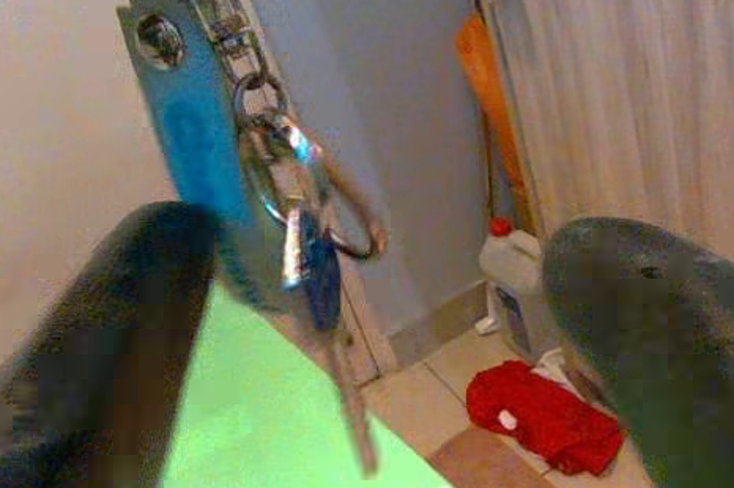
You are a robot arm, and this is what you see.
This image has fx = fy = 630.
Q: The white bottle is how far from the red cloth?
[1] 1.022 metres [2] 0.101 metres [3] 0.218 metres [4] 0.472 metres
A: [3] 0.218 metres
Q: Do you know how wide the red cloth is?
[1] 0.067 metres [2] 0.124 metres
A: [2] 0.124 metres
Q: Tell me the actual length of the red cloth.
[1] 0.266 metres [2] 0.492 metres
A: [1] 0.266 metres
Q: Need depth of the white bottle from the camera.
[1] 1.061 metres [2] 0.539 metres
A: [1] 1.061 metres
